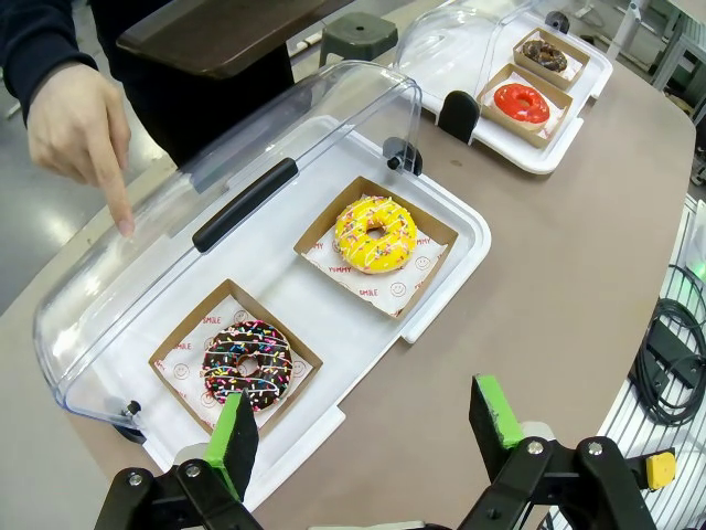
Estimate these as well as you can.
<question>How far off is the yellow donut at (373, 256) from whoever took this picture?</question>
<answer>43.6 cm</answer>
<question>How far back from the lens is the sprinkled chocolate donut at (258, 341)?</question>
<answer>38.4 cm</answer>
<question>To grasp the yellow donut at (373, 256), what opening width is needed?</question>
<answer>9.1 cm</answer>
